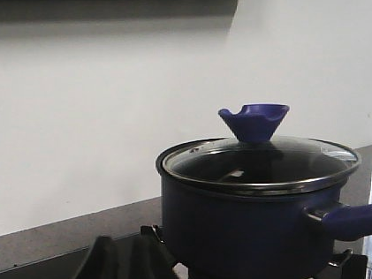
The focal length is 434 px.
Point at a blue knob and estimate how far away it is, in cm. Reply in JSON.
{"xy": [253, 122], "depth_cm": 36.7}
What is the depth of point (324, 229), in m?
0.323
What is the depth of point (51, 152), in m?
0.592
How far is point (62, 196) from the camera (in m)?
0.616
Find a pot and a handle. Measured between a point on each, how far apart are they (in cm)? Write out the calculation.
Pot: at (244, 228), depth ≈ 34.0 cm
Handle: at (367, 217), depth ≈ 30.2 cm
Offset across the image ≈ 7.5 cm
Depth offset = 34.0 − 30.2 = 3.8 cm
Straight-line distance = √(offset across the image² + depth offset²) = √(7.5² + 3.8²) = 8.4 cm
